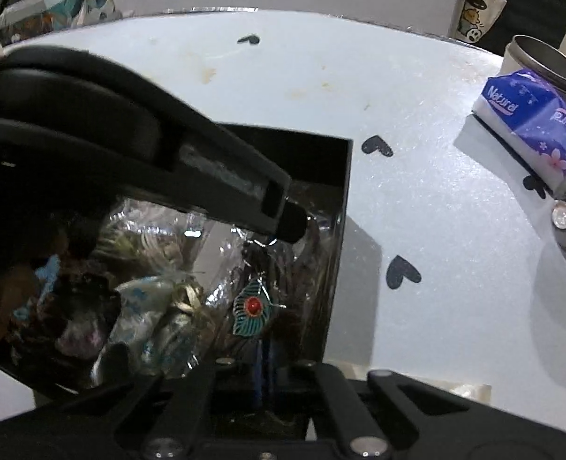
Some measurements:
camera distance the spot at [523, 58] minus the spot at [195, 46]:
-4 inches
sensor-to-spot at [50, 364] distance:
6 inches
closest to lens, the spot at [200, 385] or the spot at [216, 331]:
the spot at [200, 385]
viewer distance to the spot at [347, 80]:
13 inches
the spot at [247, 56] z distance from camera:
14 inches
